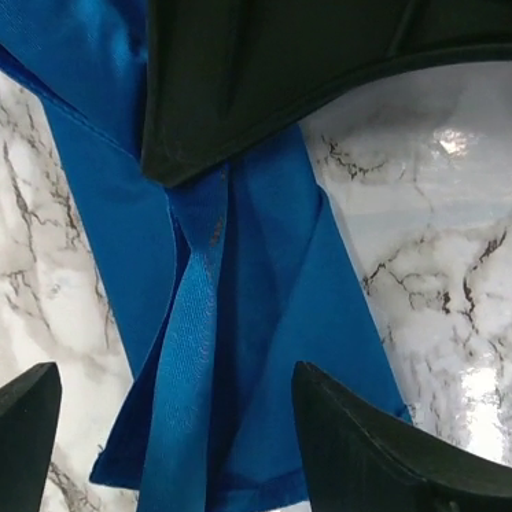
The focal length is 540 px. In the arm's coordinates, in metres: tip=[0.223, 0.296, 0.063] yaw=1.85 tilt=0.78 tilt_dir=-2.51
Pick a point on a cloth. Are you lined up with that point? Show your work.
Cloth: at (234, 287)
Spot straight below the gripper: (182, 370)
Gap right in the picture ≈ 0.006 m
Gap up in the picture ≈ 0.021 m
Picture right, in the arm's axes = (cos(yaw), sin(yaw)) = (cos(1.85), sin(1.85)) = (-0.276, 0.961)
Picture up, in the arm's axes = (-sin(yaw), cos(yaw)) = (-0.961, -0.276)
Move = gap right * picture right + gap up * picture up = 0.006 * (-0.276, 0.961) + 0.021 * (-0.961, -0.276) = (-0.022, 0.000) m
Goal = tip + move = (0.223, 0.296) + (-0.022, 0.000) = (0.201, 0.296) m
Distance to move = sqrt((-0.022)^2 + 0.000^2) = 0.022 m
Lined up (within 0.02 m)? 0.022 >= 0.02, so no
